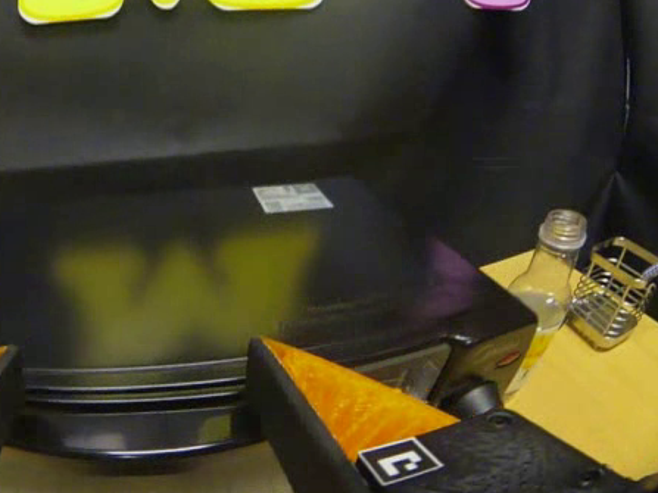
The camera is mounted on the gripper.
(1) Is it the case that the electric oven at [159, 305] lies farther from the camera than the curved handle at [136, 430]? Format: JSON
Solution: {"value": true}
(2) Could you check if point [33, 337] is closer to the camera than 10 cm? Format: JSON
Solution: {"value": false}
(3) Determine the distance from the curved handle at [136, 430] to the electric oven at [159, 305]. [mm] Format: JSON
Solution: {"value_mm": 64}
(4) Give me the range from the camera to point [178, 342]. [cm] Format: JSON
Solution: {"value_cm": 16.2}
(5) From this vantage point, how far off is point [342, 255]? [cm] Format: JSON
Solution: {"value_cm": 23.2}
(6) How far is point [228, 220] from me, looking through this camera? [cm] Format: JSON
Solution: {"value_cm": 26.0}
